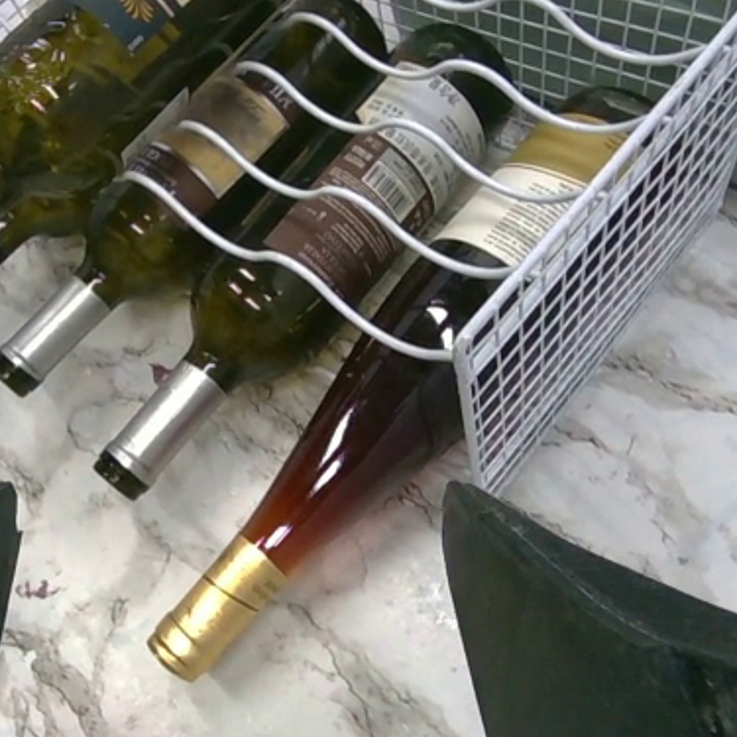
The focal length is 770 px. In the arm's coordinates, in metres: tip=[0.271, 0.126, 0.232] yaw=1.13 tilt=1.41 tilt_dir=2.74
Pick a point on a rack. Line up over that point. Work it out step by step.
Rack: at (669, 12)
Spot straight below the gripper: (373, 696)
Error right in the picture ≈ 0.160 m
Error up in the picture ≈ 0.239 m
Picture right, in the arm's axes = (cos(yaw), sin(yaw)) = (cos(1.13), sin(1.13)) = (0.427, 0.904)
Picture up, in the arm's axes = (-sin(yaw), cos(yaw)) = (-0.904, 0.427)
Move = error right · picture right + error up · picture up = 0.160 · (0.427, 0.904) + 0.239 · (-0.904, 0.427) = (-0.148, 0.247) m
New position = tip + move = (0.271, 0.126) + (-0.148, 0.247) = (0.123, 0.373) m
Distance to move = √((-0.148)² + 0.247²) = 0.288 m
Lined up before moving (within 0.02 m)? 0.288 ≥ 0.02, so no
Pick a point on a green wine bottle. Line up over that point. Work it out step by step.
Green wine bottle: at (166, 2)
Spot straight below the gripper: (373, 696)
Error right in the picture ≈ -0.045 m
Error up in the picture ≈ 0.256 m
Picture right, in the arm's axes = (cos(yaw), sin(yaw)) = (cos(1.13), sin(1.13)) = (0.427, 0.904)
Picture up, in the arm's axes = (-sin(yaw), cos(yaw)) = (-0.904, 0.427)
Move = error right · picture right + error up · picture up = -0.045 · (0.427, 0.904) + 0.256 · (-0.904, 0.427) = (-0.251, 0.069) m
New position = tip + move = (0.271, 0.126) + (-0.251, 0.069) = (0.020, 0.195) m
Distance to move = √((-0.251)² + 0.069²) = 0.260 m
Lined up before moving (within 0.02 m)? 0.260 ≥ 0.02, so no
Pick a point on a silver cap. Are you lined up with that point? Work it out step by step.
Silver cap: at (162, 427)
Spot straight below the gripper: (373, 696)
Error right in the picture ≈ -0.083 m
Error up in the picture ≈ 0.117 m
Picture right, in the arm's axes = (cos(yaw), sin(yaw)) = (cos(1.13), sin(1.13)) = (0.427, 0.904)
Picture up, in the arm's axes = (-sin(yaw), cos(yaw)) = (-0.904, 0.427)
Move = error right · picture right + error up · picture up = -0.083 · (0.427, 0.904) + 0.117 · (-0.904, 0.427) = (-0.141, -0.025) m
New position = tip + move = (0.271, 0.126) + (-0.141, -0.025) = (0.130, 0.101) m
Distance to move = √((-0.141)² + (-0.025)²) = 0.143 m
Lined up (within 0.02 m)? 0.143 ≥ 0.02, so no
